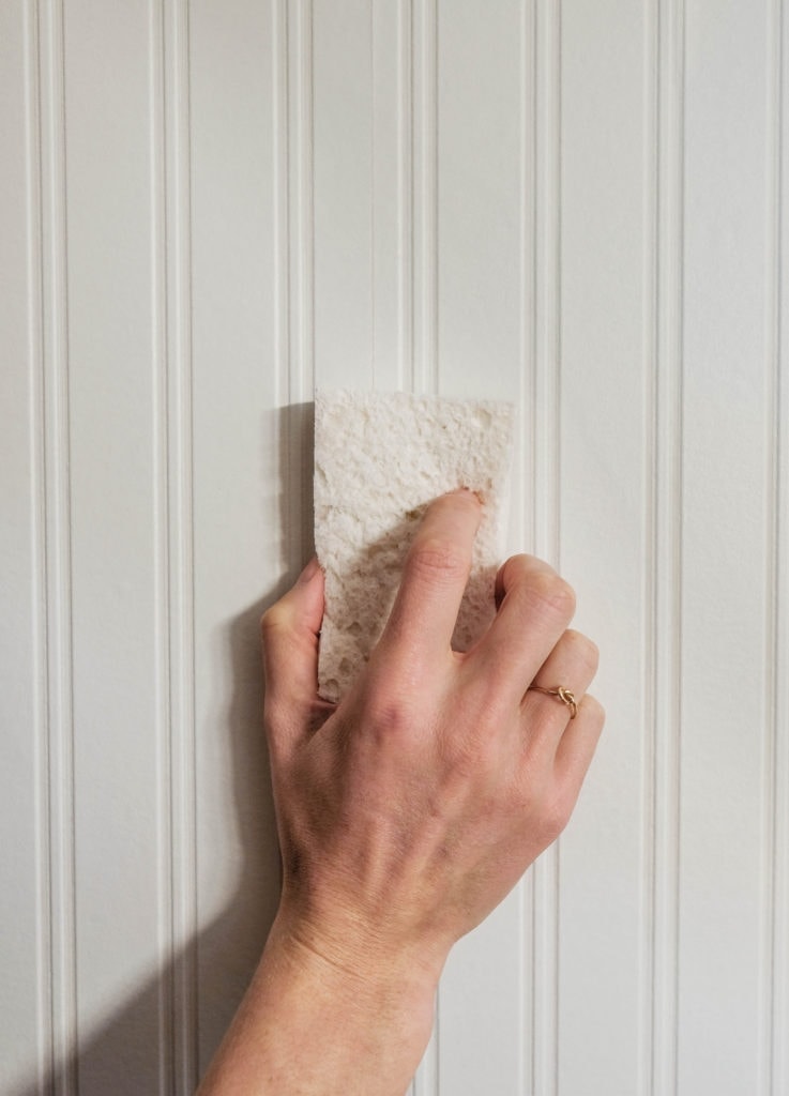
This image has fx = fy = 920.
Q: Where along the depth axis is the white sponge @ x=391, y=507, counting from the camera? [centimeters]
A: About 29.2 centimeters.
Q: Say how far the point at x=126, y=193 is from the white sponge @ x=391, y=507. [centimeters]
A: About 13.7 centimeters.
Q: The point at x=126, y=193 — depth? [centimeters]
A: About 30.4 centimeters.
